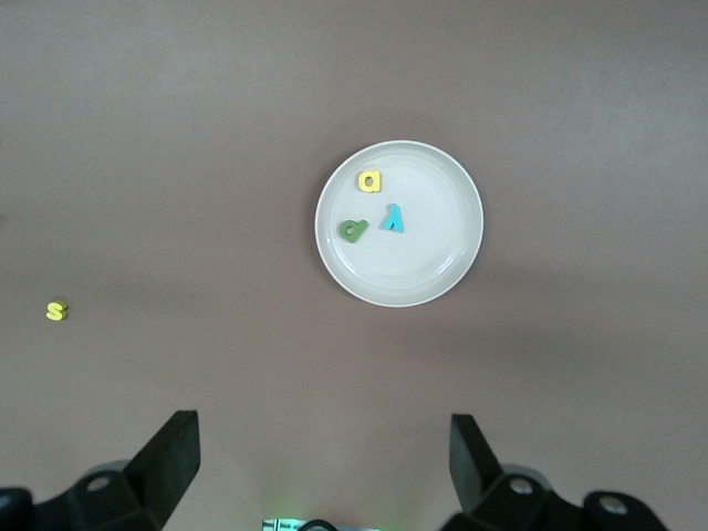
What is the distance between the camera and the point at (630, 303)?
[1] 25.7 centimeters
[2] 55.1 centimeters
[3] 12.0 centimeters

[2] 55.1 centimeters

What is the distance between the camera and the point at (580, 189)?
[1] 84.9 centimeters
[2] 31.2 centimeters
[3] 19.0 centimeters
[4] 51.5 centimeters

[4] 51.5 centimeters

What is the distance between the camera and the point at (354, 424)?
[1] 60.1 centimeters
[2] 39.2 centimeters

[1] 60.1 centimeters

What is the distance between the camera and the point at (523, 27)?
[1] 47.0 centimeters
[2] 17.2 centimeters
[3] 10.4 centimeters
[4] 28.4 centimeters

[1] 47.0 centimeters

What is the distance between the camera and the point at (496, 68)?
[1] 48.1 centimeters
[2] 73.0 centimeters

[1] 48.1 centimeters

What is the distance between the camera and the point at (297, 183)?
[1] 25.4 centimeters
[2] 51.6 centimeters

[2] 51.6 centimeters

